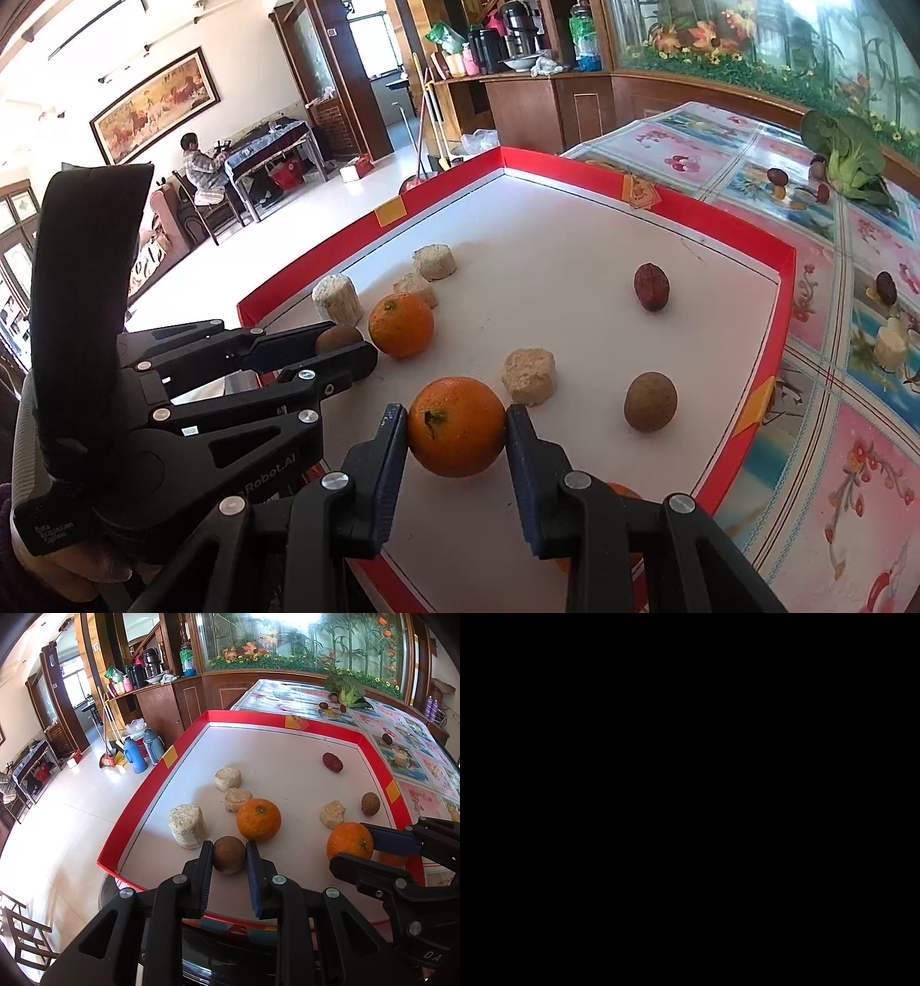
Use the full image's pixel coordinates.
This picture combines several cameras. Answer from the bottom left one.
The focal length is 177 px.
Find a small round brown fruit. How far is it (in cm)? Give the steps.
Location: (229, 854)
Opposite edges: (229, 835), (229, 875)
Size in pixels = 875 - 835 = 40 px
Real size ≈ 2.6 cm
Depth = focal length * real size / size in pixels = 177 * 2.6 / 40 = 11.5 cm
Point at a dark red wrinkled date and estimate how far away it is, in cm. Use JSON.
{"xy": [332, 763], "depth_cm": 17.9}
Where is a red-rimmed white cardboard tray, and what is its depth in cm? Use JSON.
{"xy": [149, 782], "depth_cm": 15.8}
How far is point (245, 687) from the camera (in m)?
1.14
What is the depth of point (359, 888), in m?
0.07
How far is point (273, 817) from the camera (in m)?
0.12
